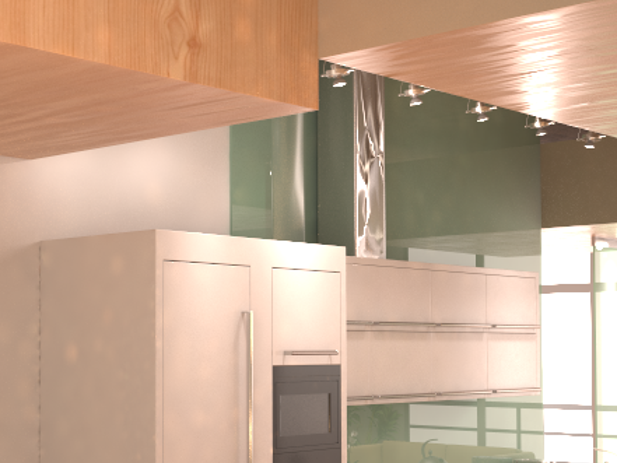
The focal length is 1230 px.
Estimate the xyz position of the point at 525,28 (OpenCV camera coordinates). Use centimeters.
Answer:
(66, -62, 388)

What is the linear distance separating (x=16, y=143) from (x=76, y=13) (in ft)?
4.89

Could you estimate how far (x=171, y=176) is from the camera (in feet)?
19.2

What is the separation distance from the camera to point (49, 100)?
13.0ft

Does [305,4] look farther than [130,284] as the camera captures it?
No

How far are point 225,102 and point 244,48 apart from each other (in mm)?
211

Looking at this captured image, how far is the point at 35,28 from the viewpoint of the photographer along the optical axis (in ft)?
10.8

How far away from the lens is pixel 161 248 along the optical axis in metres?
4.78

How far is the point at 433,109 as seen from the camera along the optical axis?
7550 millimetres

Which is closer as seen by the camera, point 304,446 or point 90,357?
point 90,357

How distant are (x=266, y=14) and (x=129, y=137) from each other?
0.93m

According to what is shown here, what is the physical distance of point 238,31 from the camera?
393cm

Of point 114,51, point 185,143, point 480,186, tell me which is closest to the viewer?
point 114,51

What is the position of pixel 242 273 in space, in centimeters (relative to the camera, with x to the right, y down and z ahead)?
(-27, 18, 512)

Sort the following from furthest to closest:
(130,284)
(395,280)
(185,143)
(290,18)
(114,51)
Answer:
(395,280), (185,143), (130,284), (290,18), (114,51)

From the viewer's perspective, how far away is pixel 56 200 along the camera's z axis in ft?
17.4

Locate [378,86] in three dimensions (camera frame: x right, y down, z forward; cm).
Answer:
(37, -77, 664)

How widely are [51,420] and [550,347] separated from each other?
8.97 meters

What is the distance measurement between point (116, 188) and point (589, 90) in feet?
6.90

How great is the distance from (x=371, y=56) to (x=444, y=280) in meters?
2.82

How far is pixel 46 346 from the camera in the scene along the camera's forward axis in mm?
5145

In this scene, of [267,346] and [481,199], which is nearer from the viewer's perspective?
[267,346]

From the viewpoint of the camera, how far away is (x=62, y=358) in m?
5.07
